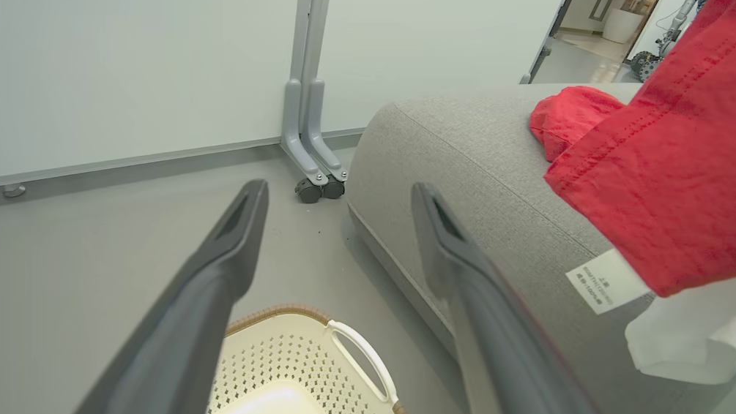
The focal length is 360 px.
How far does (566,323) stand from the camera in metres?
0.40

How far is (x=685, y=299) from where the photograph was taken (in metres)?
0.20

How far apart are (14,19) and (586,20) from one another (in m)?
5.36

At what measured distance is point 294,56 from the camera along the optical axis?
789 mm

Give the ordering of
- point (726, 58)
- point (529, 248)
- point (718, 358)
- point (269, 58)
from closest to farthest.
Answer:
point (726, 58) < point (718, 358) < point (529, 248) < point (269, 58)

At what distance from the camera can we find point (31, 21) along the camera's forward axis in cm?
46.7

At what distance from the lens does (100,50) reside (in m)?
0.55

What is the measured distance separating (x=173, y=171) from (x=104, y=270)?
30.4 centimetres

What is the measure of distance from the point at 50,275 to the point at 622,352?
788mm

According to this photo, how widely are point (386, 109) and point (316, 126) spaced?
34.7cm

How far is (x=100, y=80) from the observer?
0.58 metres

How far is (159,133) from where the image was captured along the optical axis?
70.4cm

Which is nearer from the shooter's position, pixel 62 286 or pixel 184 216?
pixel 62 286

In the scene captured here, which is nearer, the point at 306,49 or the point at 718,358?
the point at 718,358

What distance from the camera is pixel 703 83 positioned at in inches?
6.92

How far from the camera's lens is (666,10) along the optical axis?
3.29 m

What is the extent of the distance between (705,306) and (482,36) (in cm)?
112.1

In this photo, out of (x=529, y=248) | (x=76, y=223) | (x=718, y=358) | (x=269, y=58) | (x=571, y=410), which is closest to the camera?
(x=571, y=410)

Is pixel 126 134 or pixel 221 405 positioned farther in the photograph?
pixel 126 134

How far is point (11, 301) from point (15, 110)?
0.32 metres

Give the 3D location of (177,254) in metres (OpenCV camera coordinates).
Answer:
(-0.353, 0.091, 0.641)

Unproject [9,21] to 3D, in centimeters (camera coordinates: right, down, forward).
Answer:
(-54.6, -28.2, 45.0)

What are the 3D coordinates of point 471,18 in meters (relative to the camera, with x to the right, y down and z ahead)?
(0.309, -0.562, 1.050)
